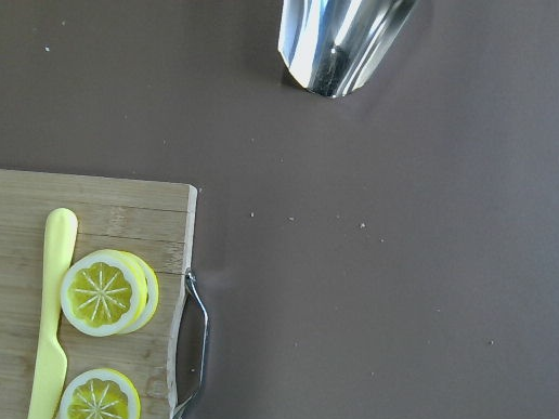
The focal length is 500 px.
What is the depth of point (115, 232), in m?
0.361
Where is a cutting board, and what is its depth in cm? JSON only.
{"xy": [11, 227], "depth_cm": 36.8}
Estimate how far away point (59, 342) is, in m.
0.361
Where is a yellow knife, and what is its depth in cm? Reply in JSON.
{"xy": [50, 326], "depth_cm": 35.7}
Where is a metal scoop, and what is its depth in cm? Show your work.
Pixel: (341, 37)
Opposite edges: (277, 49), (388, 49)
Apparent span = 388 - 277 = 111 px
True span ~ 7.6 cm
Distance from the camera = focal length * true span / apparent span = 500 * 7.6 / 111 = 34.2 cm
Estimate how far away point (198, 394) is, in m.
0.369
